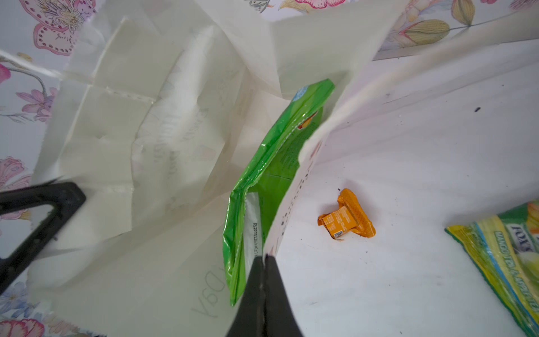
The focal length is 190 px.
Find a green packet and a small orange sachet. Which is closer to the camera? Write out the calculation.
Green packet: at (485, 239), depth: about 21.0 cm
Small orange sachet: at (347, 219), depth: about 28.4 cm
Comparison: 21.0 < 28.4
Closer: green packet
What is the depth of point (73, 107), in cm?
11.3
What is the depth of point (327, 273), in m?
0.29
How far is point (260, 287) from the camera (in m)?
0.07
